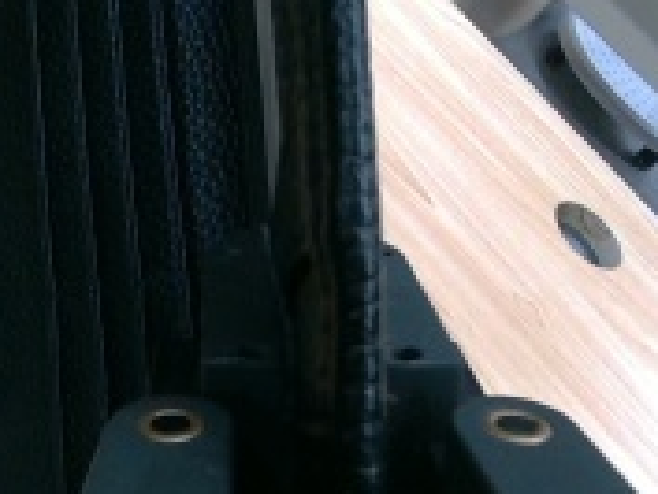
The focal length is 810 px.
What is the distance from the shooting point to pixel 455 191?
0.453m

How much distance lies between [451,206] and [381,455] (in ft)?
1.239

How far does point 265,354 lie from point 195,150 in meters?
0.074

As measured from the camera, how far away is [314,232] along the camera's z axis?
0.080 meters

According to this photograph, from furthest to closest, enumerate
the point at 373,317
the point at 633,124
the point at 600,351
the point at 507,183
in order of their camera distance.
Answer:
1. the point at 633,124
2. the point at 507,183
3. the point at 600,351
4. the point at 373,317

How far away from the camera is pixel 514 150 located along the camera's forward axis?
51.4cm

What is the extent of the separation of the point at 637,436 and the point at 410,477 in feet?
1.204

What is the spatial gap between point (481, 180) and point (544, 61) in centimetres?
149.3

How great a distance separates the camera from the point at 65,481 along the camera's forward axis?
0.489 ft

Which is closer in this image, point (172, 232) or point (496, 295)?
point (172, 232)

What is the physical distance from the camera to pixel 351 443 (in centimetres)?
7.2

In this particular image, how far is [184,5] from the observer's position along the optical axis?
151 mm

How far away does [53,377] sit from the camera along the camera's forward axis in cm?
15.5

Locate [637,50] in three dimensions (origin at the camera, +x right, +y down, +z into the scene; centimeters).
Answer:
(48.7, -31.5, 135.6)

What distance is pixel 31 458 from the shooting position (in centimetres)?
15.5

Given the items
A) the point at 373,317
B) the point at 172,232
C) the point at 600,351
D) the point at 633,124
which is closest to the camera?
the point at 373,317

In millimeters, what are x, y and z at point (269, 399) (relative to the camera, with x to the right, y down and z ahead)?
(-6, 15, 78)

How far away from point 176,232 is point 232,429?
0.252 ft

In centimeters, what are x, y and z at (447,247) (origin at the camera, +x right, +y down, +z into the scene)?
(5.9, 0.0, 42.2)

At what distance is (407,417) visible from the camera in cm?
7.8

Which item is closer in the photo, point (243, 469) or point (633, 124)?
point (243, 469)

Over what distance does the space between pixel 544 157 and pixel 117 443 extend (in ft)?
1.600

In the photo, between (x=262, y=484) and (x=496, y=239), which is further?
(x=496, y=239)
